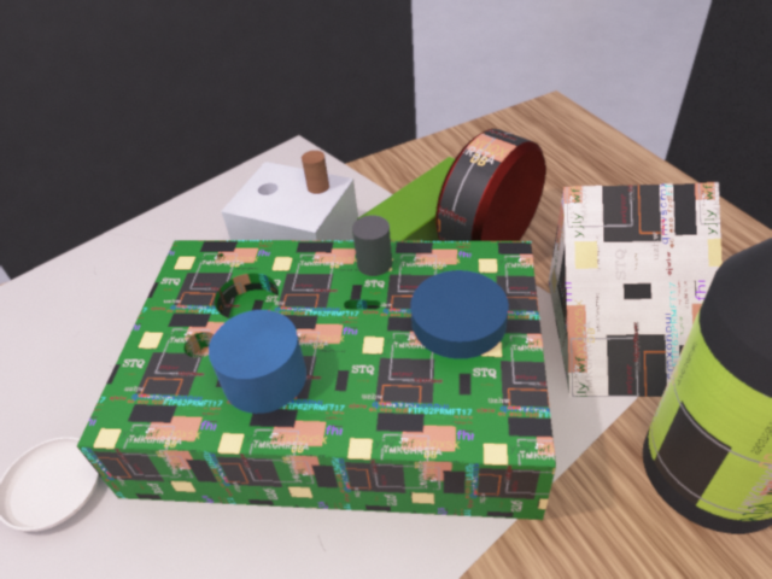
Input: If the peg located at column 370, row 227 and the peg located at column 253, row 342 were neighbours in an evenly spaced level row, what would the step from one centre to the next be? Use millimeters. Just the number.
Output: 95
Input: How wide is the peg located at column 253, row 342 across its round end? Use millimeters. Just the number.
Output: 41
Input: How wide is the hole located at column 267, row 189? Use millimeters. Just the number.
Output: 14
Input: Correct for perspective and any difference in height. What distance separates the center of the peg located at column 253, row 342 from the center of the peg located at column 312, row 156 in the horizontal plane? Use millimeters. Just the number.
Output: 155
